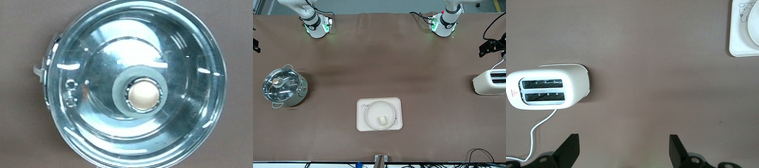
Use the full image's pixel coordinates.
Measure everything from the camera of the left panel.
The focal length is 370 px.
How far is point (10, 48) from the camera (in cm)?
60.7
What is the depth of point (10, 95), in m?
0.622
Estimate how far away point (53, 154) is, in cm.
64.4
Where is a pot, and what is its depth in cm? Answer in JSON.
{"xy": [134, 97], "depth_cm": 44.3}
